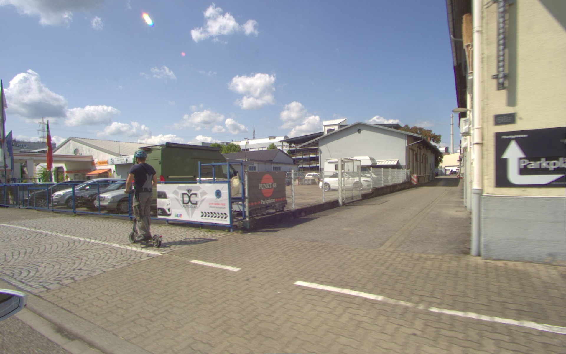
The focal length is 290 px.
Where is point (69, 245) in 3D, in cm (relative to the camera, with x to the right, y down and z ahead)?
(-476, 135, 644)

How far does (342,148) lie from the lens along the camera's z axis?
1411 inches

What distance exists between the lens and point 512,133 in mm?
4273

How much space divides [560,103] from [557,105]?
4 cm

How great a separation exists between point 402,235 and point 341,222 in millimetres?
2317

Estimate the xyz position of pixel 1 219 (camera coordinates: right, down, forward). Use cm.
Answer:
(-1115, 140, 1145)

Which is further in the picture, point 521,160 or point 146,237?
point 146,237

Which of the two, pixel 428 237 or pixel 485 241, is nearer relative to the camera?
pixel 485 241

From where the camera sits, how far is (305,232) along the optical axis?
7.37 meters

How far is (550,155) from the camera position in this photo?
13.3ft

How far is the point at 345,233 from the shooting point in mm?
7063

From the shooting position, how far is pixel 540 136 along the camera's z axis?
13.5ft

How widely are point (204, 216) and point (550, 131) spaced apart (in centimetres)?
725

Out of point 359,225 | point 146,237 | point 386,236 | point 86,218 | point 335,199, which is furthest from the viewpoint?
point 335,199

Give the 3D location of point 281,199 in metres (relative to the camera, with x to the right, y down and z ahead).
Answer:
(-0.06, 0.53, 9.32)

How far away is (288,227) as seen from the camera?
26.6ft

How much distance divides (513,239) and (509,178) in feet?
2.83

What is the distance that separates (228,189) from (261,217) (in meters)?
1.39

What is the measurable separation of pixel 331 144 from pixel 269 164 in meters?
28.7

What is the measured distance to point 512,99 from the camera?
4.29 m

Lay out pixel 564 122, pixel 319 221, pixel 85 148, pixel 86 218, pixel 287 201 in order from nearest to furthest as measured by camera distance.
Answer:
pixel 564 122, pixel 319 221, pixel 287 201, pixel 86 218, pixel 85 148

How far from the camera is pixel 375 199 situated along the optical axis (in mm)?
16642

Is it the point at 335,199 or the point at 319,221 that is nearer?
the point at 319,221
